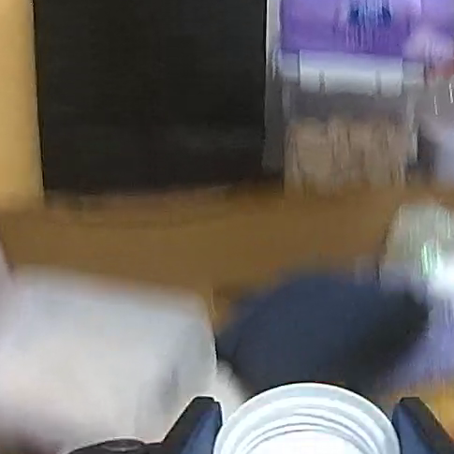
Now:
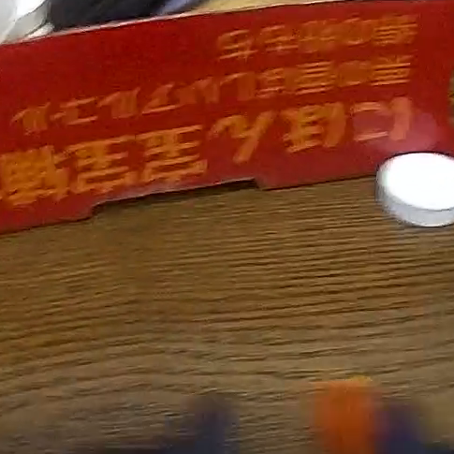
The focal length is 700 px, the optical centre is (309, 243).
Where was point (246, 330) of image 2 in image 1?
out of view
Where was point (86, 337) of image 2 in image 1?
out of view
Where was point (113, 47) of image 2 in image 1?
out of view
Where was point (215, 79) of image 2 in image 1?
out of view
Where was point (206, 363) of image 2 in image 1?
out of view
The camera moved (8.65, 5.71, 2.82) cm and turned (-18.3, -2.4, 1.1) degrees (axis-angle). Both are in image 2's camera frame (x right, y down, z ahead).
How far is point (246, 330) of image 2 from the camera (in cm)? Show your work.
Same point in image 1: out of view, so can't triangulate
Depth ≈ 19.5 cm
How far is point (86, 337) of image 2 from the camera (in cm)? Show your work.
Same point in image 1: out of view, so can't triangulate
Depth ≈ 19.0 cm
